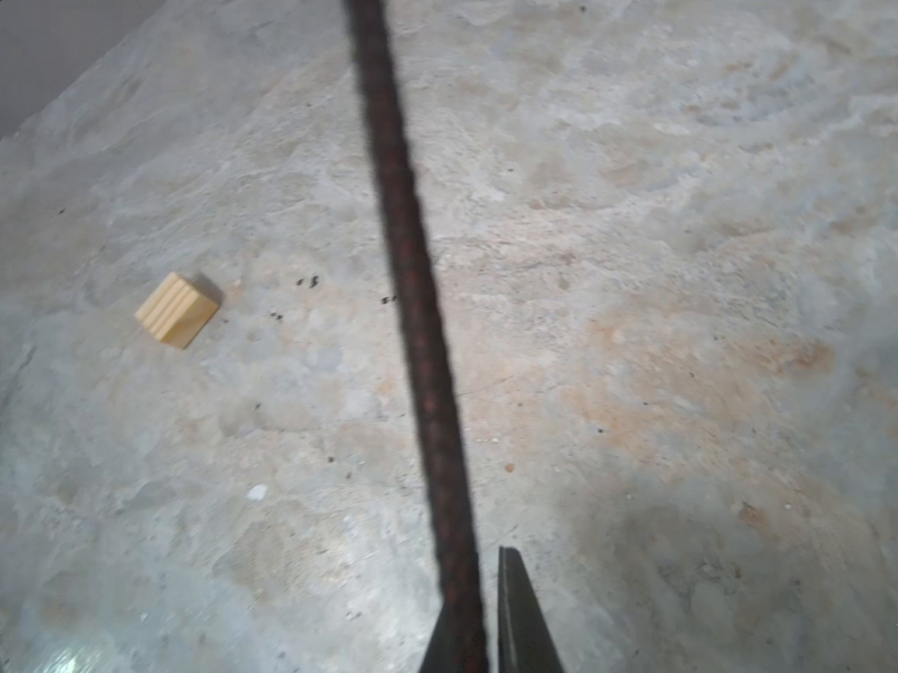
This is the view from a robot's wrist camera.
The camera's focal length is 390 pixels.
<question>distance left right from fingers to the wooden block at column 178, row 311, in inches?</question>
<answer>6.4 in left.</answer>
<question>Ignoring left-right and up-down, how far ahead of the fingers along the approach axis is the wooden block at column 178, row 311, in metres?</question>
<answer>0.139 m.</answer>
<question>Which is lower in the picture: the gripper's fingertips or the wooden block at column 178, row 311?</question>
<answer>The gripper's fingertips.</answer>
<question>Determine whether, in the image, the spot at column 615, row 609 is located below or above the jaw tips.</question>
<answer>Below.</answer>
